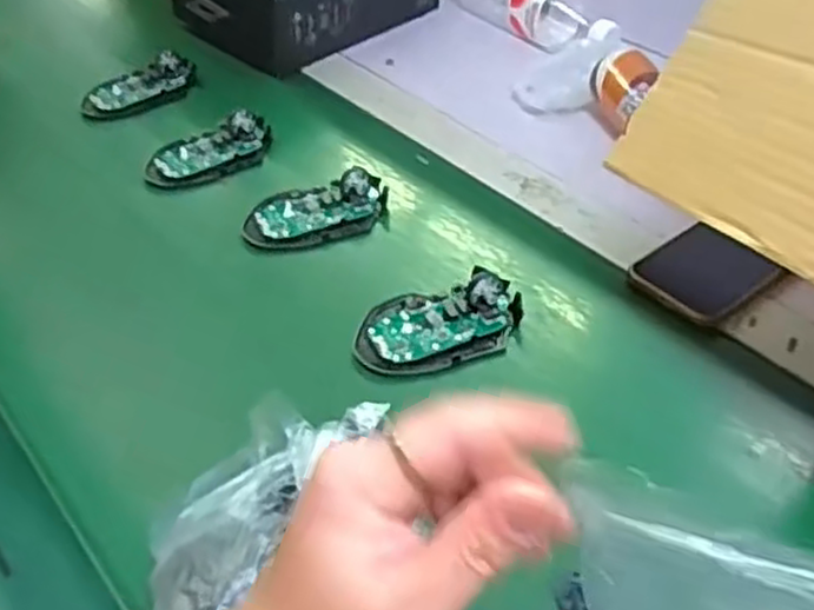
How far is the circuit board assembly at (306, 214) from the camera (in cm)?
68.6
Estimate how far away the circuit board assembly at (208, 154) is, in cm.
75.7
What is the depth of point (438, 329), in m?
0.574
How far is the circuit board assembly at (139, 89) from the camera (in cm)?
85.4
